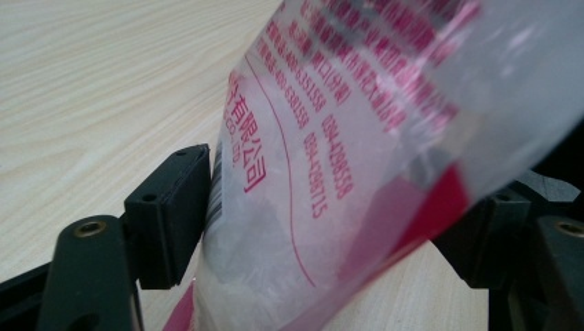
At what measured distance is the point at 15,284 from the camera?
62 millimetres

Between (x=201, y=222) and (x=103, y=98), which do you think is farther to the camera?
(x=103, y=98)

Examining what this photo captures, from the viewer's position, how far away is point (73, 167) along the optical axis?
6.33 inches

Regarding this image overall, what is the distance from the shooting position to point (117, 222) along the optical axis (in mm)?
73

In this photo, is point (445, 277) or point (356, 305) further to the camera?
point (445, 277)

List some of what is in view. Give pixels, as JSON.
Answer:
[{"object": "bag", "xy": [331, 138]}]

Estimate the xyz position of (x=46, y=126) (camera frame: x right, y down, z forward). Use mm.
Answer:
(-144, -23, 174)

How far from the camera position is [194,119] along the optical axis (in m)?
0.209

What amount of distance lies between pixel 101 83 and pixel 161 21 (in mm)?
115

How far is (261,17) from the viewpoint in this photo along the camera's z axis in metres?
0.353

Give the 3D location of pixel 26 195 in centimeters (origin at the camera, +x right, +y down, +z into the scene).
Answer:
(-12.9, 1.4, 14.5)

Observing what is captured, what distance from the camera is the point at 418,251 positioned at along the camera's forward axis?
179 mm

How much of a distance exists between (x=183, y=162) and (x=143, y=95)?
150mm

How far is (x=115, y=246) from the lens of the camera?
0.213 feet

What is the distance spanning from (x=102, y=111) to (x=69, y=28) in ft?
0.369

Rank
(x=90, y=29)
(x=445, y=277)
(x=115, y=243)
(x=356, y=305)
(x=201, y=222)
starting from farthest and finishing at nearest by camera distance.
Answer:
(x=90, y=29) > (x=445, y=277) > (x=356, y=305) > (x=201, y=222) > (x=115, y=243)

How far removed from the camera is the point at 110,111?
0.639ft

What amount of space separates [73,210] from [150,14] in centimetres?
22.9
